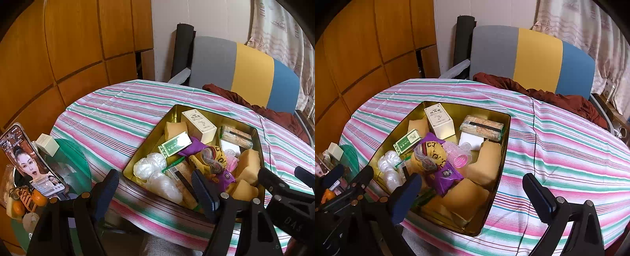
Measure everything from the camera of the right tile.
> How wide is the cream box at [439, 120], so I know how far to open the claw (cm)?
About 5.4 centimetres, judging by the image.
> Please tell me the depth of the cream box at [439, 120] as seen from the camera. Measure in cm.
About 29.5 centimetres from the camera.
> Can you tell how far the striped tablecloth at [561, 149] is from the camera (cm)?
It's 28.2 centimetres away.
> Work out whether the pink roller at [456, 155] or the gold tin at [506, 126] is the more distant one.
I think the gold tin.
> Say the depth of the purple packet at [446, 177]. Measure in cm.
Maybe 20.7 centimetres.
